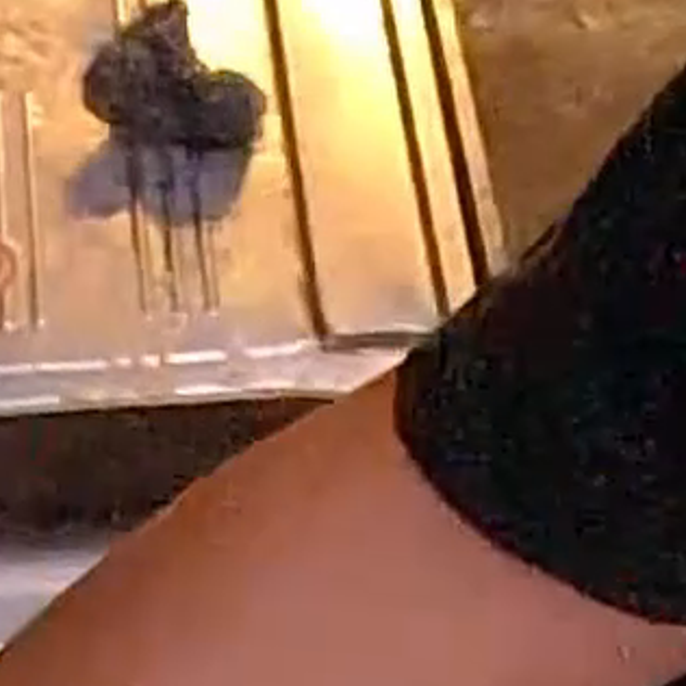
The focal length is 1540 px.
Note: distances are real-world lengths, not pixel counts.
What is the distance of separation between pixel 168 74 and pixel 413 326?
0.580 ft

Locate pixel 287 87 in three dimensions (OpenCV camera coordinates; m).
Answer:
(-0.030, -0.137, 0.827)

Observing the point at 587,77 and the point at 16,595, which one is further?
the point at 587,77

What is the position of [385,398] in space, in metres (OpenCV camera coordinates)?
(0.009, 0.012, 0.330)

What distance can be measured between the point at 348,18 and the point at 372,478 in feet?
1.816

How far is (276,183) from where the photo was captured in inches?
31.31

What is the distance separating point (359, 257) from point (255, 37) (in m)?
0.142

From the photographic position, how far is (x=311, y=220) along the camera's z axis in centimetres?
79.2

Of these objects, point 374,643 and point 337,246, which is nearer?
point 374,643

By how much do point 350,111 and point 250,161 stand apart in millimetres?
67

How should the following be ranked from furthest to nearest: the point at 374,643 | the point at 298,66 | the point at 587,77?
the point at 587,77
the point at 298,66
the point at 374,643

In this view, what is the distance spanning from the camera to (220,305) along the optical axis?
768mm

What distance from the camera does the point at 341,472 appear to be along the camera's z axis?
1.085ft

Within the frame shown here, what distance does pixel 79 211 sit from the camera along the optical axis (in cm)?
77.3

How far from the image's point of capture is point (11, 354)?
2.446ft

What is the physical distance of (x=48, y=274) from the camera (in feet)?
2.493

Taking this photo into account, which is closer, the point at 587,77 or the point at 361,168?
the point at 361,168

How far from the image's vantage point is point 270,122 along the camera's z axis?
2.653ft

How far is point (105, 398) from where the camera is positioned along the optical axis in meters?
0.753

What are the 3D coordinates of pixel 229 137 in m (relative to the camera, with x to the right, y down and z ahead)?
(-0.059, -0.106, 0.794)

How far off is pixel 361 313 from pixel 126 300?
118 millimetres

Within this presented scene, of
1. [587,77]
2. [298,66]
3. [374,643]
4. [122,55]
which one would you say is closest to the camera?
[374,643]

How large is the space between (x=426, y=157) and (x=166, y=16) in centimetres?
15.4
